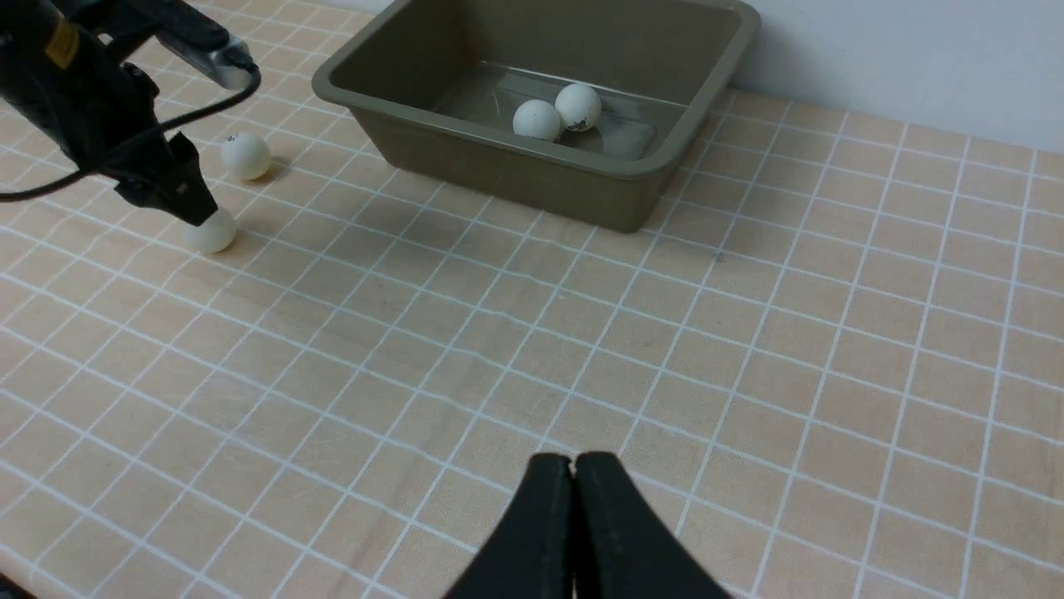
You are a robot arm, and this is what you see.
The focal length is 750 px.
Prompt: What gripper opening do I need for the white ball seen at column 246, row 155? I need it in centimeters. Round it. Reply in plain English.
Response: The white ball seen at column 246, row 155 measures 4 cm across.

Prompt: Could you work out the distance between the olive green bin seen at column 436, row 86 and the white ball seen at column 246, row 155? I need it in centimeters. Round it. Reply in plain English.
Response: The segment joining the olive green bin seen at column 436, row 86 and the white ball seen at column 246, row 155 has a length of 18 cm.

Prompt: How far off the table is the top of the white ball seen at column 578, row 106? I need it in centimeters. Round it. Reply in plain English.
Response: Measured up from the table, the highest point of the white ball seen at column 578, row 106 is at 4 cm.

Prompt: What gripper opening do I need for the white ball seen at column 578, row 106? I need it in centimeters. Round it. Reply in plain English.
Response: The white ball seen at column 578, row 106 is roughly 4 cm across.

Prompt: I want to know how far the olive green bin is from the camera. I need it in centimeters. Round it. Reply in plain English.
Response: Seen from the camera, the olive green bin lies at a depth of 71 cm.

